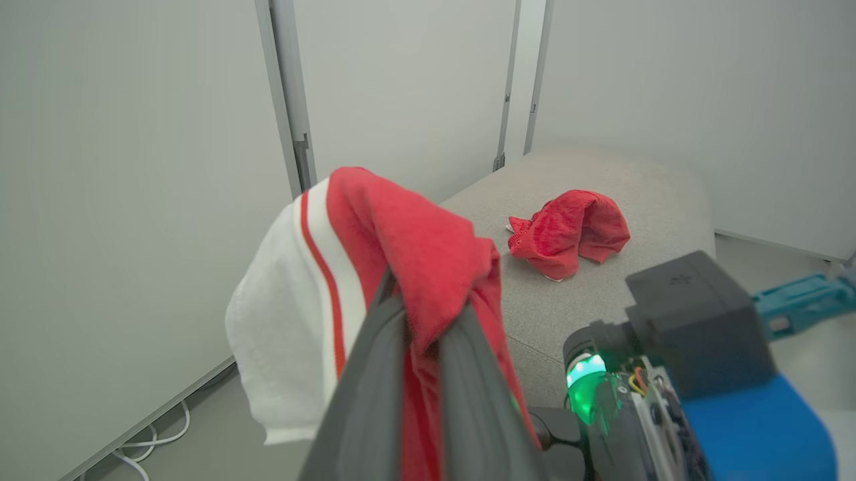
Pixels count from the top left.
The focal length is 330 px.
The width across the plain red garment at [578, 228] works out to 99 millimetres.
The range from the camera to the cloth at [358, 226] is 101 millimetres.
A ruler laid along the plain red garment at [578, 228] would read about 168 millimetres.
The distance between the lens and the plain red garment at [578, 228] is 464 millimetres.
